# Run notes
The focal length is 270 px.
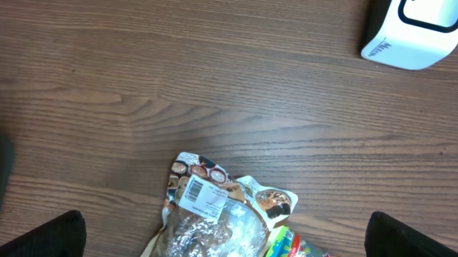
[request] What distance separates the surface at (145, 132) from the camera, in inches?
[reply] about 13.6 in
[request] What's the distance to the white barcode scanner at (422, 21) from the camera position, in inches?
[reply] about 12.0 in
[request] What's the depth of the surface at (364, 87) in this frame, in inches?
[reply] about 14.3 in
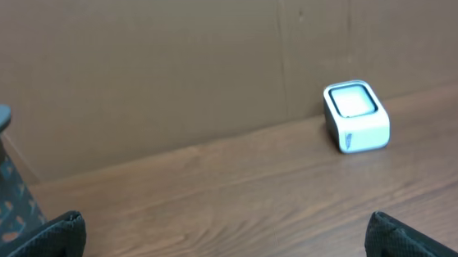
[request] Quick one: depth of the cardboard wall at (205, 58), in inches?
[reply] about 22.1 in
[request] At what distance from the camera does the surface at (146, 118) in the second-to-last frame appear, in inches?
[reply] about 13.7 in
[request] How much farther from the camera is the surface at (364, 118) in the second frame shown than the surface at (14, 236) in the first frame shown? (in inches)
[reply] 6.2 in
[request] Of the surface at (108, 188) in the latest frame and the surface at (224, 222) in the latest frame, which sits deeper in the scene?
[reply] the surface at (108, 188) in the latest frame
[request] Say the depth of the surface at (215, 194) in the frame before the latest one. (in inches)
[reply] about 12.1 in
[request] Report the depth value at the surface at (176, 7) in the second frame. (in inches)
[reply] about 20.0 in
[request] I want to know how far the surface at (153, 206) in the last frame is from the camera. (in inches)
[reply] about 19.5 in
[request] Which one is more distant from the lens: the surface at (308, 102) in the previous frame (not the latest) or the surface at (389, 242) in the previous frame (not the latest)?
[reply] the surface at (308, 102) in the previous frame (not the latest)
